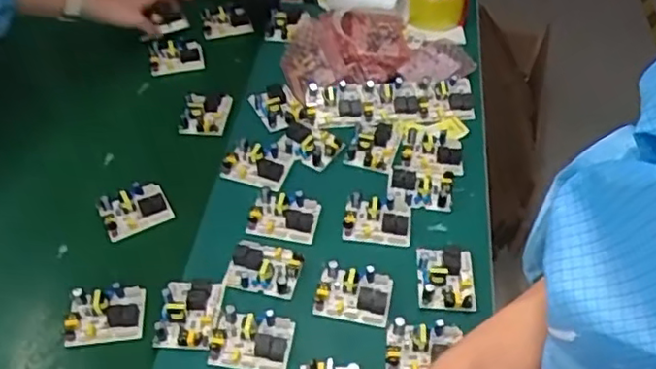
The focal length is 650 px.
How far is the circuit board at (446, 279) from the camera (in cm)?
73.9
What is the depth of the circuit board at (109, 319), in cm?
71.7
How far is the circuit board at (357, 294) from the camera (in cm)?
71.8
